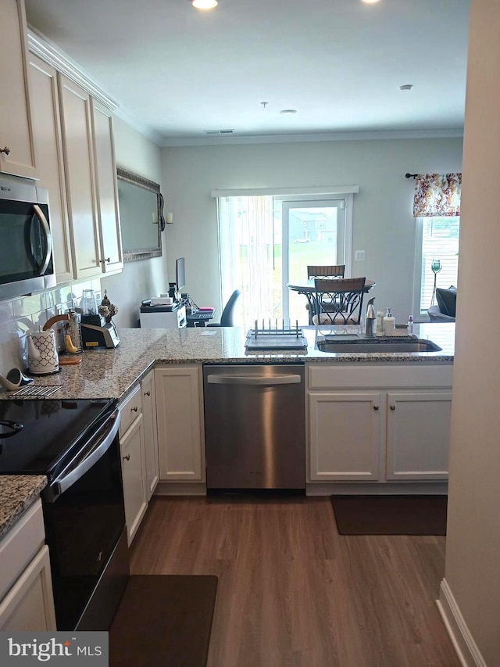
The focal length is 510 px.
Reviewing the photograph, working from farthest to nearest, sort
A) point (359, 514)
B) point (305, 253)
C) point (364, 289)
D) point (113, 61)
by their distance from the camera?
point (305, 253)
point (364, 289)
point (113, 61)
point (359, 514)

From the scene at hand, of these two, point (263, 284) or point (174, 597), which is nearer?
point (174, 597)

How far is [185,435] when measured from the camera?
2.81m

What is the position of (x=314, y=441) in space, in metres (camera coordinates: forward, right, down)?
(2.78, 0.35, 0.59)

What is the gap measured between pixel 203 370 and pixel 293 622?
127 cm

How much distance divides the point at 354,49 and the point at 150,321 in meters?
2.74

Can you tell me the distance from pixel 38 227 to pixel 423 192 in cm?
521

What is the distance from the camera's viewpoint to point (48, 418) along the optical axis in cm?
178

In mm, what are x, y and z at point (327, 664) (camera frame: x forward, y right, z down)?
(1767, 271, 1154)

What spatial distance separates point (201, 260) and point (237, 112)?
2.00 metres

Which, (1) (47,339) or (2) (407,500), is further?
(2) (407,500)

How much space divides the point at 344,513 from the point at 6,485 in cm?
188

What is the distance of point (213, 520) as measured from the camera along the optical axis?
105 inches

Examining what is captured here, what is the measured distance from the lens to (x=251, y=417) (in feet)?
9.05

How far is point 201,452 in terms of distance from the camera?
283cm

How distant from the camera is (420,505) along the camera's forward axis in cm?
277

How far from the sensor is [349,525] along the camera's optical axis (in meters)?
2.59

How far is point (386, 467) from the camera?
9.16ft

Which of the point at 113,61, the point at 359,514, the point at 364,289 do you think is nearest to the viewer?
the point at 359,514

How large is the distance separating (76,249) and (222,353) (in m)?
0.94

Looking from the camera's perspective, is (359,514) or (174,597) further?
(359,514)

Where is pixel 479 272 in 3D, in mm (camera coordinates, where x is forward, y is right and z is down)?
(1592, 721, -192)

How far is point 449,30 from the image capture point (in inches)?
114
